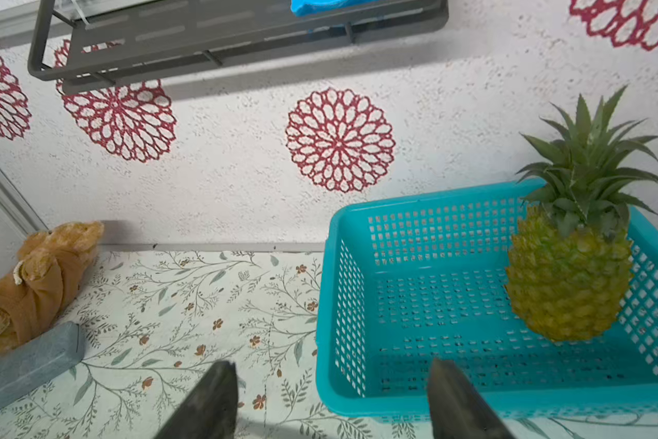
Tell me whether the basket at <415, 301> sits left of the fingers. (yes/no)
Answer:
No.
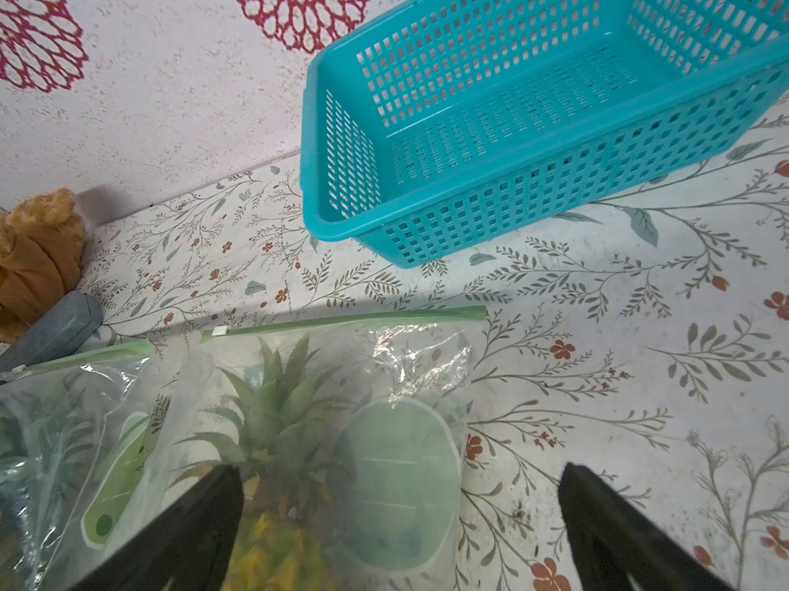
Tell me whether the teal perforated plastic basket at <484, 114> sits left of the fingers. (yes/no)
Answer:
No.
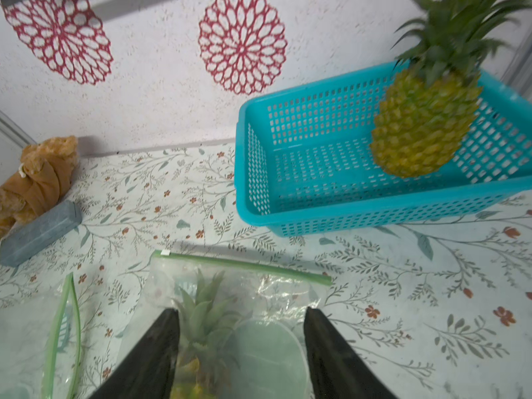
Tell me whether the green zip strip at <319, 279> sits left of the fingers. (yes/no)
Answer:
No.
